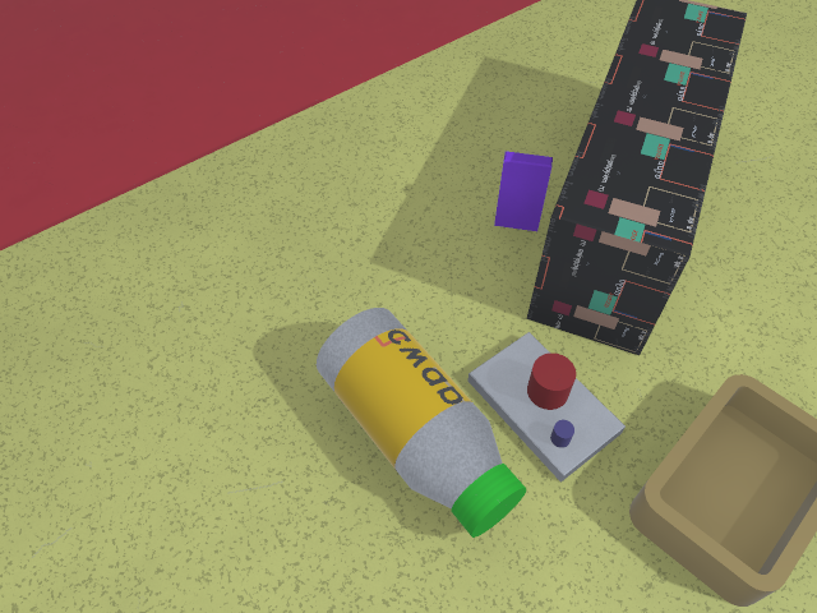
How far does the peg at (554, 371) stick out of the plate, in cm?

1.9

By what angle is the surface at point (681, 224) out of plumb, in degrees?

90

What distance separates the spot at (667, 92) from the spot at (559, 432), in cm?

17.8

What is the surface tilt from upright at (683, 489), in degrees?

90

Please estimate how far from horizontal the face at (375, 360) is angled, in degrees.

13

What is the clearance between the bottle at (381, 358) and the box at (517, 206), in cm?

9.8

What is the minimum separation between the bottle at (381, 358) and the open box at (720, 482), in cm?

4.9

